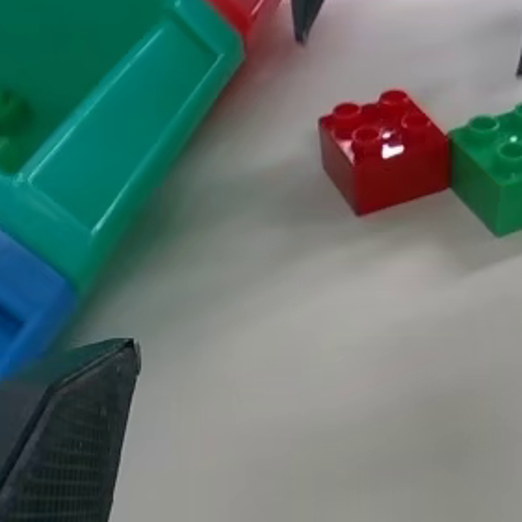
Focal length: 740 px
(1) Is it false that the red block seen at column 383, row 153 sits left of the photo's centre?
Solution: Yes.
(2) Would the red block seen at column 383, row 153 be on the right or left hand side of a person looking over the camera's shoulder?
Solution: Right.
